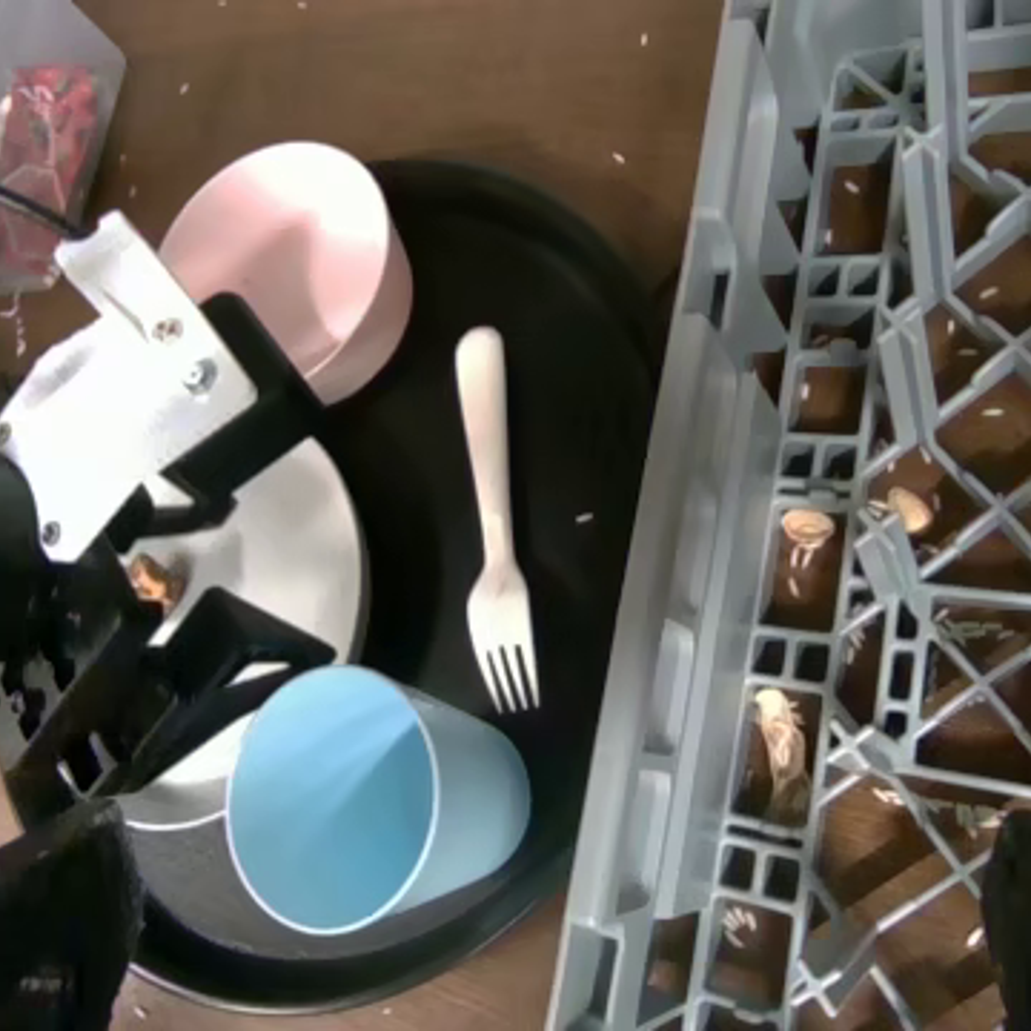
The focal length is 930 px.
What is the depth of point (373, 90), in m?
0.483
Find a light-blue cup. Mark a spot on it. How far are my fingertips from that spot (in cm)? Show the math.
Where the fingertips would meet: pixel (545, 856), depth: about 9.5 cm
Light-blue cup: pixel (379, 786), depth: about 34.1 cm
Forward = object depth - fingertip depth = 34.1 - 9.5 = 24.6 cm
Right of the fingertips: about -6.1 cm
Down from the fingertips: about 6.5 cm
Distance = sqrt(forward^2 + right^2 + down^2) = sqrt(24.6^2 + (-6.1)^2 + 6.5^2) = 26.2 cm
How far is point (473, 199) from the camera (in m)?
0.418
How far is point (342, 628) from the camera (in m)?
0.373
